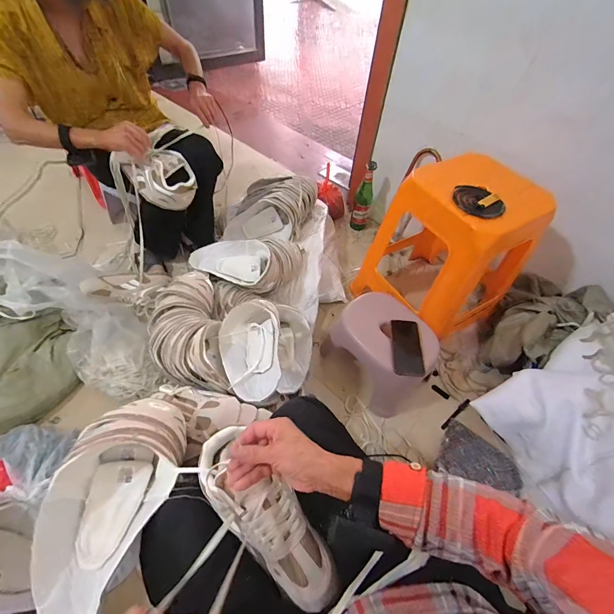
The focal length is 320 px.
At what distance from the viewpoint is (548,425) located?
32.61 inches

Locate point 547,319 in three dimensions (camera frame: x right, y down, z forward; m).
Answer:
(0.751, 0.040, 0.987)

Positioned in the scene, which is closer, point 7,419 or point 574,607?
point 574,607

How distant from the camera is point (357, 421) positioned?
2.970ft

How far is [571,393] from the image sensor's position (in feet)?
2.76

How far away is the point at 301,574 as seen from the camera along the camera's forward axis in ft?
1.34

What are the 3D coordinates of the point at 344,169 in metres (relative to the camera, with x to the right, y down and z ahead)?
(0.202, -0.738, 1.703)

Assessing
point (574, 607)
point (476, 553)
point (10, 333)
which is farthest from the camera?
point (10, 333)

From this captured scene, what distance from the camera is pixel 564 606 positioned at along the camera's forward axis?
0.24 m

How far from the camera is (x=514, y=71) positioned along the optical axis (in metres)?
0.89

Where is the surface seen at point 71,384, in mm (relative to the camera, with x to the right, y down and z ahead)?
(-658, 217, 885)

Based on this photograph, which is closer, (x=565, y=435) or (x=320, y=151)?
(x=565, y=435)

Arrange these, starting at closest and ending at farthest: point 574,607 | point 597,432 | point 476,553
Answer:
1. point 574,607
2. point 476,553
3. point 597,432

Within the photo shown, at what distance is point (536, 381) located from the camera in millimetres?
890

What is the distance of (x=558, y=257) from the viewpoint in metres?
1.26

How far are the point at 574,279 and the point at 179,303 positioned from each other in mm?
1558

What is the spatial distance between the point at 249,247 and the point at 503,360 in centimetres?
87.1

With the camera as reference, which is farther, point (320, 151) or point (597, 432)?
point (320, 151)

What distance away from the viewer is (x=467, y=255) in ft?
2.43

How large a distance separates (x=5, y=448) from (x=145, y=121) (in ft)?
3.37

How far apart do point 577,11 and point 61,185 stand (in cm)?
183.6

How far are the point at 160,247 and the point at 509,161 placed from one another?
1.35m

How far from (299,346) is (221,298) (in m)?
0.29
